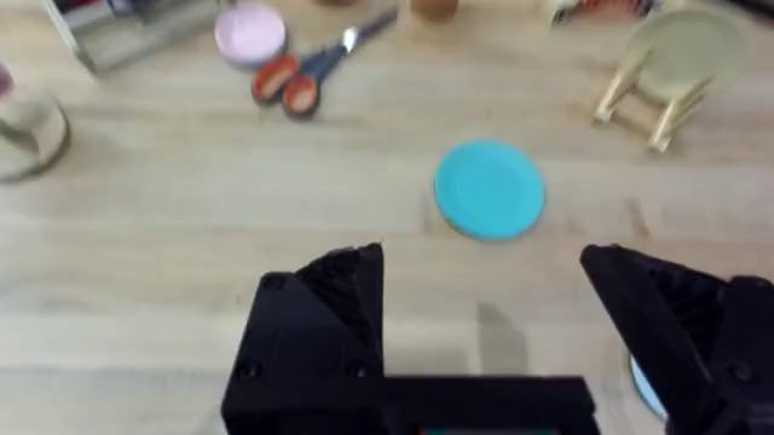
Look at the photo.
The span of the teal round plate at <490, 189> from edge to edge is 0.11 m.
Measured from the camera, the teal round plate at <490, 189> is 0.47 m away.
